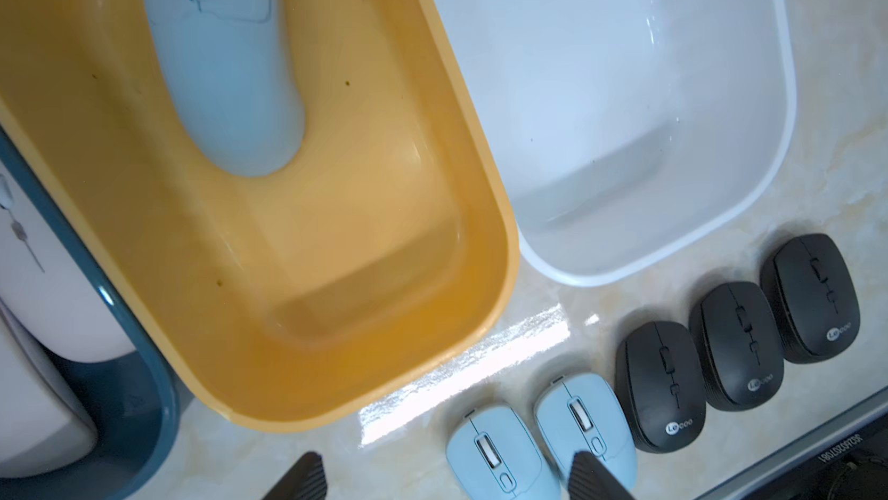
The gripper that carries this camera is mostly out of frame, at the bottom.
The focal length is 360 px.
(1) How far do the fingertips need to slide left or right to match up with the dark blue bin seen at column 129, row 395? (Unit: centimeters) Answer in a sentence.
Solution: The lateral move that lines the hand up with the dark blue bin seen at column 129, row 395 is 19.1 centimeters to the left.
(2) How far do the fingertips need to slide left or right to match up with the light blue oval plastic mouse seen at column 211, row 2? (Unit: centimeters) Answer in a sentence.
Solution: The lateral move that lines the hand up with the light blue oval plastic mouse seen at column 211, row 2 is 10.3 centimeters to the left.
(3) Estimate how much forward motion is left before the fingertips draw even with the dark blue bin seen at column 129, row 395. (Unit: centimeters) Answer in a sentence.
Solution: The along-axis distance from the fingertips to the dark blue bin seen at column 129, row 395 works out to 9.7 centimeters.
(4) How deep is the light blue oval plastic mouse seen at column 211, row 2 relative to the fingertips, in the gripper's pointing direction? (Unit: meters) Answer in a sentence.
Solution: Along where the gripper points, the separation between its tips and the light blue oval plastic mouse seen at column 211, row 2 is 0.125 meters.
